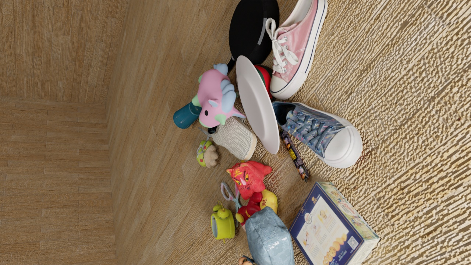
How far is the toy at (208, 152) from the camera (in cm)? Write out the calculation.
Edges: (208, 140), (208, 168)
True size across the view ≈ 9.2 cm
Apparent size = 168 − 140 = 28 px
Focal length ≈ 340 px
Distance from the camera = focal length × true size / apparent size = 340 × 9.2 / 28 = 111.7 cm
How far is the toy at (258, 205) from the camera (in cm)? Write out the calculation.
Edges: (236, 219), (276, 197)
True size across the view ≈ 11.5 cm
Apparent size = √((276 − 236)² + (219 − 197)²) = 46 px
Distance from the camera = focal length × true size / apparent size = 340 × 11.5 / 46 = 85.0 cm
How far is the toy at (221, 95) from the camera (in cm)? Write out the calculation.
Edges: (204, 72), (223, 125)
True size across the view ≈ 15.8 cm
Apparent size = √((223 − 204)² + (125 − 72)²) = 56 px
Distance from the camera = focal length × true size / apparent size = 340 × 15.8 / 56 = 95.9 cm
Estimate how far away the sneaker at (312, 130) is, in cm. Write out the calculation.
Edges: (274, 101), (353, 164)
True size across the view ≈ 19.6 cm
Apparent size = √((353 − 274)² + (164 − 101)²) = 101 px
Distance from the camera = focal length × true size / apparent size = 340 × 19.6 / 101 = 66.0 cm
